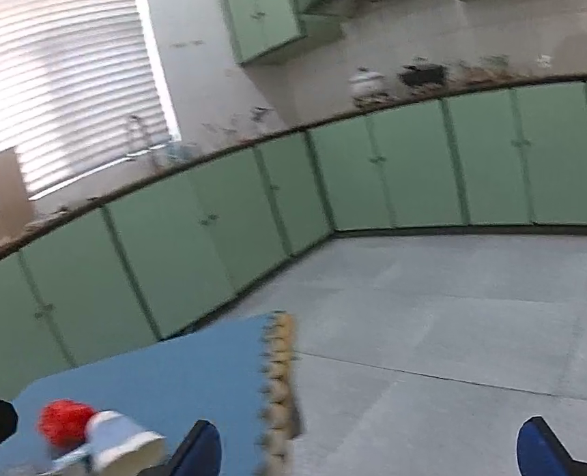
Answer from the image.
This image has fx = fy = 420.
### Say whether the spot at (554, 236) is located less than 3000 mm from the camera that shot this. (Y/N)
Y.

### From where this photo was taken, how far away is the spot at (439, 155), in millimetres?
Roughly 2088 mm from the viewpoint.

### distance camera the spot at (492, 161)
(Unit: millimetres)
Maybe 1900 mm.

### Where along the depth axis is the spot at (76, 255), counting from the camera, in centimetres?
Roughly 164.7 cm.

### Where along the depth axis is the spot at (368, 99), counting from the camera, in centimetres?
Looks like 250.9 cm.

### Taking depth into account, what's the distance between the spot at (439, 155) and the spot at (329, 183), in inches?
Close to 31.5 in.

